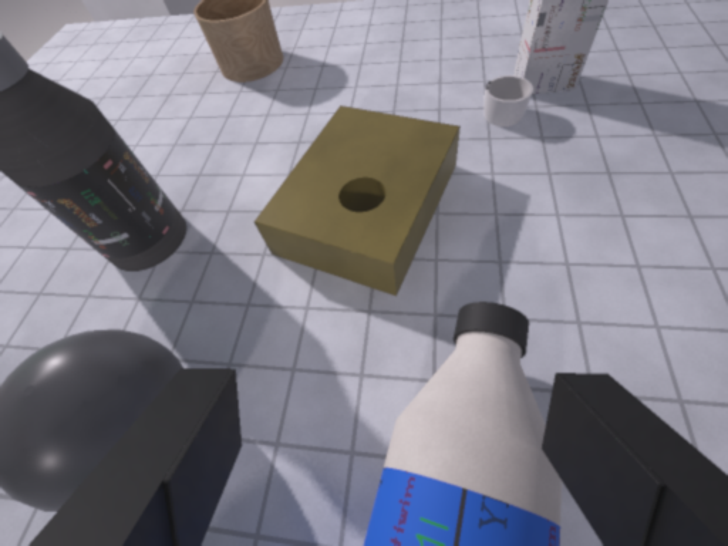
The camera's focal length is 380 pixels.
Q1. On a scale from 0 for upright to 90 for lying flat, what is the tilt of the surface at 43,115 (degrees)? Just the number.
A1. 29

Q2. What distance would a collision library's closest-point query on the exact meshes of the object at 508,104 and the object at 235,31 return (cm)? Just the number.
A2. 19.8

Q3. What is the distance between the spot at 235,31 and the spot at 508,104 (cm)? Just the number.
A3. 23.1

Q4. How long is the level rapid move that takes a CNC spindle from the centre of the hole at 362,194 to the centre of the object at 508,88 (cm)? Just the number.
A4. 14.5

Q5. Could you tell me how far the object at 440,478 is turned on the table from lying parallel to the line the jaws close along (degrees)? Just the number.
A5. 73

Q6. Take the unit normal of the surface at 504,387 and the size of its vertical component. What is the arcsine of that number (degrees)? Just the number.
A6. 61

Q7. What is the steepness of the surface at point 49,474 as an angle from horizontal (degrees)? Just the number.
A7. 50

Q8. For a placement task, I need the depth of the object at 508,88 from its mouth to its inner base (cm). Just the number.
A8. 1.9

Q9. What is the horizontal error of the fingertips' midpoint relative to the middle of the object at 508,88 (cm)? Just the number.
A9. 24.9

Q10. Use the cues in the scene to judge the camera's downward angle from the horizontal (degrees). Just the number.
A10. 57

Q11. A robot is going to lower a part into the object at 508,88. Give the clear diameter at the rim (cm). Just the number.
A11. 2.9

